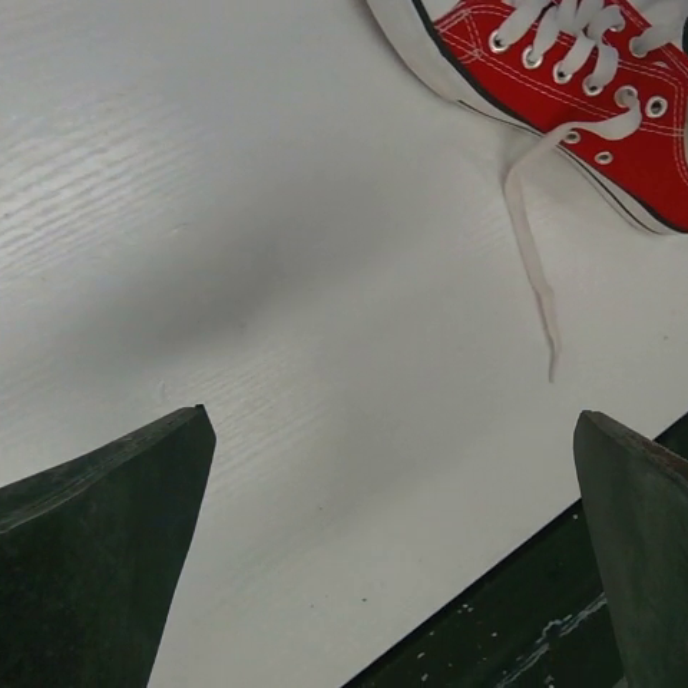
The left/right gap between the gripper fingers and the sneaker measures 7.1 centimetres right.
The fingertips would draw level with the sneaker after a forward move of 19.8 centimetres.
